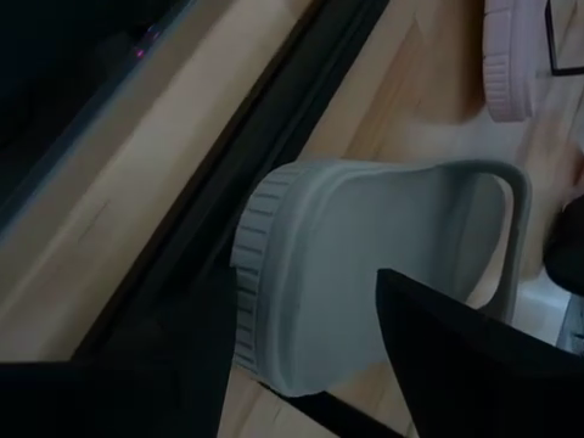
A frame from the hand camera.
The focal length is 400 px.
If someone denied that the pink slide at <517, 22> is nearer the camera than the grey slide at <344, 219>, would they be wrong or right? right
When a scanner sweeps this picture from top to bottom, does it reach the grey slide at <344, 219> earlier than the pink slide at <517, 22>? no
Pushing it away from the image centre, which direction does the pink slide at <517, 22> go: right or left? right
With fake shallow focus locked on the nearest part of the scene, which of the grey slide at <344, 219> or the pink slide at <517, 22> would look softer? the pink slide
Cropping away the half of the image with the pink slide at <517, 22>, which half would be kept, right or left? left
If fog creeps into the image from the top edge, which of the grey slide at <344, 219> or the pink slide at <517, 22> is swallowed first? the pink slide
